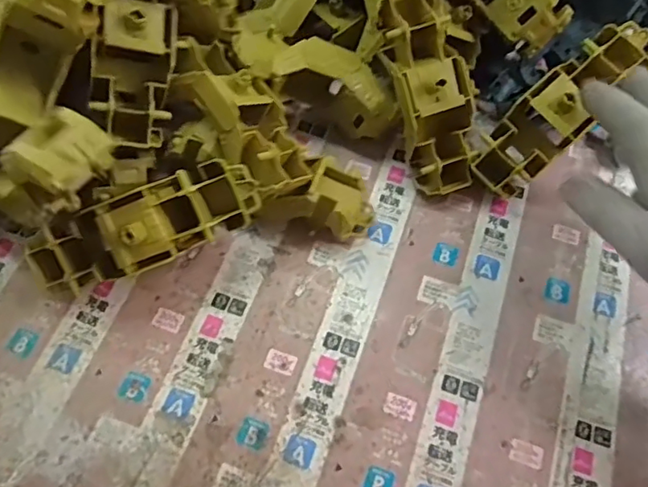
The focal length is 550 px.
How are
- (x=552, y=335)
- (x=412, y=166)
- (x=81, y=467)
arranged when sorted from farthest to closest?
(x=412, y=166) > (x=552, y=335) > (x=81, y=467)

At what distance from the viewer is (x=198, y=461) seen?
1.270 feet

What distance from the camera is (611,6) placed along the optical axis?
47.4 cm

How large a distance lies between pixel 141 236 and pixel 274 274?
4.42 inches

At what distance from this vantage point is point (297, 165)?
1.419 ft

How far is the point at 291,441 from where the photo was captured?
395 millimetres

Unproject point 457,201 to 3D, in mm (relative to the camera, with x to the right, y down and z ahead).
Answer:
(119, -38, 488)

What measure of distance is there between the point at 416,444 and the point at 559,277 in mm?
185

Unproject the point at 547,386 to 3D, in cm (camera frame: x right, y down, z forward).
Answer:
(17.1, 11.0, 41.9)

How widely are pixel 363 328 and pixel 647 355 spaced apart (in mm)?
228

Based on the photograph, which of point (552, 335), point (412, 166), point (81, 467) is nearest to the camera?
point (81, 467)

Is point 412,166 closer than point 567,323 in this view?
No

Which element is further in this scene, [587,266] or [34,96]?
[587,266]

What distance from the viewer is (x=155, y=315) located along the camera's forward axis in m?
0.434

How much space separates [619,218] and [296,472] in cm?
27.6

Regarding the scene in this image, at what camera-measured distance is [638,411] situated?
416mm

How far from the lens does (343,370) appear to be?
0.419 metres

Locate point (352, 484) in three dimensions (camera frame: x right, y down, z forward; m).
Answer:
(0.020, 0.170, 0.385)

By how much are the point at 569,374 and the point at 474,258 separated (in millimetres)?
116

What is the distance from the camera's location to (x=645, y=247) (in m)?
0.339

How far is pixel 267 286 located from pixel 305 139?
149 mm

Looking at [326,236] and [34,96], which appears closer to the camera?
[34,96]

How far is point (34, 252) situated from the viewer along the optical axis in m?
0.410
